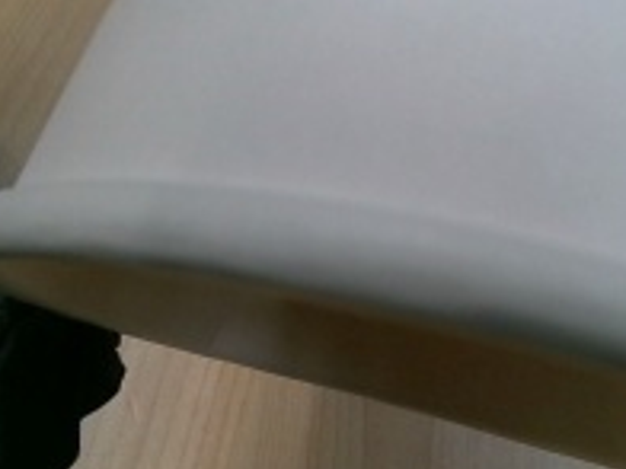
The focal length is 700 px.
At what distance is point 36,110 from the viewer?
25.5 centimetres

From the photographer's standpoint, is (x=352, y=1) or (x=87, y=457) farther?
(x=87, y=457)

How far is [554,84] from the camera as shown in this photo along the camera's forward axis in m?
0.047

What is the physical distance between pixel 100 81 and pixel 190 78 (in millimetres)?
12

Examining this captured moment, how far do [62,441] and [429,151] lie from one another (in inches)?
2.56

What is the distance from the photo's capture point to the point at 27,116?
9.94 inches

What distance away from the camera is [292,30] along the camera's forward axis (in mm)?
53

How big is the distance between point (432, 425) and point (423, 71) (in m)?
0.185

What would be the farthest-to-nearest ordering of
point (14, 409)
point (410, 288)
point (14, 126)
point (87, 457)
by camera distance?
point (14, 126) → point (87, 457) → point (14, 409) → point (410, 288)

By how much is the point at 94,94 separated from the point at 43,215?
14 millimetres

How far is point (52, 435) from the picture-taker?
0.085 m

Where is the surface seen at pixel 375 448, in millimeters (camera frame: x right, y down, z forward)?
(19, 64, 209)

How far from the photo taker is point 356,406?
21.6 cm

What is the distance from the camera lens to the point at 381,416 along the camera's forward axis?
0.215 metres

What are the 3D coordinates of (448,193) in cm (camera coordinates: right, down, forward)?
(0.9, -0.3, 4.5)

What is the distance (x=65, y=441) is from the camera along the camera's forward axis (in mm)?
88

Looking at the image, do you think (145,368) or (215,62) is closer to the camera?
(215,62)

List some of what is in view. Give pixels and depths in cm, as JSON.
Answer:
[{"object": "cup", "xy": [598, 116], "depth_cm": 4.6}]
